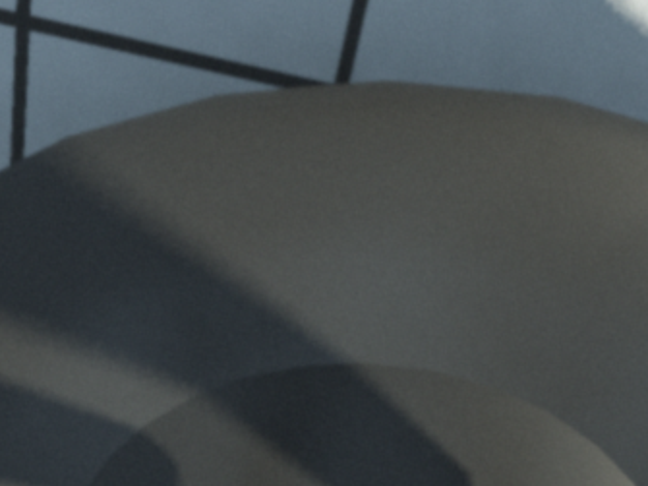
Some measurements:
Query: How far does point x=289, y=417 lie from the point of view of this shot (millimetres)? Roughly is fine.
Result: 90
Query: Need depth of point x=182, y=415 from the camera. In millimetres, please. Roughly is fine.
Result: 90
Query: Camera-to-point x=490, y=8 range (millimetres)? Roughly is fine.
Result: 77
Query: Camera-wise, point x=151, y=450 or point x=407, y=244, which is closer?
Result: point x=407, y=244
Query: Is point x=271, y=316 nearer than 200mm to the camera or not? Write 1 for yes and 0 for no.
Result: 1
